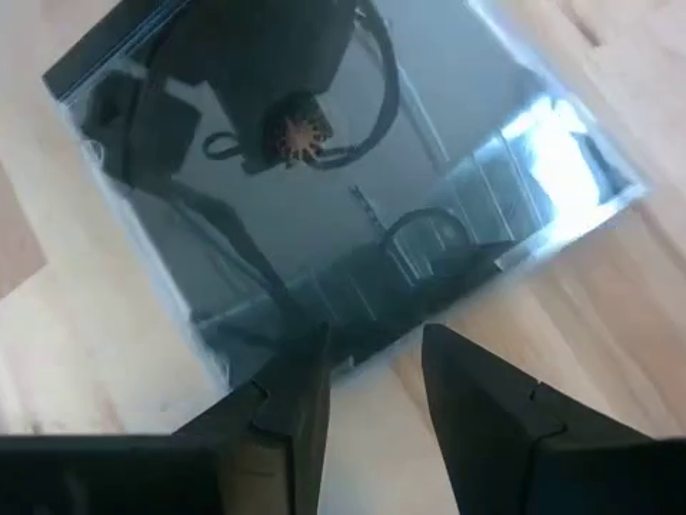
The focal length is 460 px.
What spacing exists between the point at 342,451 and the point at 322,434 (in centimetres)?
5.1

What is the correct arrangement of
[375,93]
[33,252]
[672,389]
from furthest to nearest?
[33,252]
[375,93]
[672,389]

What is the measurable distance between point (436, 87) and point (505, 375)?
0.293 feet

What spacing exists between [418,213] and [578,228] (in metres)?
0.04

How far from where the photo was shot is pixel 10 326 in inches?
6.49

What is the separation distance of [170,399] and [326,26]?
0.420 feet

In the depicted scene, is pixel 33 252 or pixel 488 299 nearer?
pixel 488 299

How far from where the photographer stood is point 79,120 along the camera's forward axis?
0.538 feet

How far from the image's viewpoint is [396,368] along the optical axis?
132 mm

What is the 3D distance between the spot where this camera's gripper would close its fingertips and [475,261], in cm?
3.9

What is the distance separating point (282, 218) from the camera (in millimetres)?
143

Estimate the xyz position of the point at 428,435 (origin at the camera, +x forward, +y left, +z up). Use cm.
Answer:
(12.9, -2.4, -4.9)

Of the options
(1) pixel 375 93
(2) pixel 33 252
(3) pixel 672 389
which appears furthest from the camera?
(2) pixel 33 252

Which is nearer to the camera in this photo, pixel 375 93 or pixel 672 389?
pixel 672 389

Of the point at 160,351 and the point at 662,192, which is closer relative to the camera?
the point at 662,192

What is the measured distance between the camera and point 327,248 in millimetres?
139

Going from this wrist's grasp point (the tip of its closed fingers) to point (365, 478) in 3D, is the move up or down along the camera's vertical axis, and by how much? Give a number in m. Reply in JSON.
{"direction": "down", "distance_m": 0.044}

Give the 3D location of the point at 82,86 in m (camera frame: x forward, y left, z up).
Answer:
(0.165, 0.094, 0.062)

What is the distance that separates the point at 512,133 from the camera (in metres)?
0.13

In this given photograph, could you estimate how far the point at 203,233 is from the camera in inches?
5.87

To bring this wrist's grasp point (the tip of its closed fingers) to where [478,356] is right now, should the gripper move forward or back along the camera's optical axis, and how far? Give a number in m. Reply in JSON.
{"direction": "back", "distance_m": 0.023}

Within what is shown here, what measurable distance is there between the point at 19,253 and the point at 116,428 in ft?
0.24

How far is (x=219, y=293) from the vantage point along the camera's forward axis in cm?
14.6

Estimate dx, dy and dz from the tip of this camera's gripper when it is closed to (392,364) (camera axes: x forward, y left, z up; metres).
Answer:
(0.023, -0.006, -0.011)

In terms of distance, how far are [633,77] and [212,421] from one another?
132mm

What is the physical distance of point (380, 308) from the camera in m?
0.13

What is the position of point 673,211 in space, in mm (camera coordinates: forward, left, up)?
(119, -84, 12)
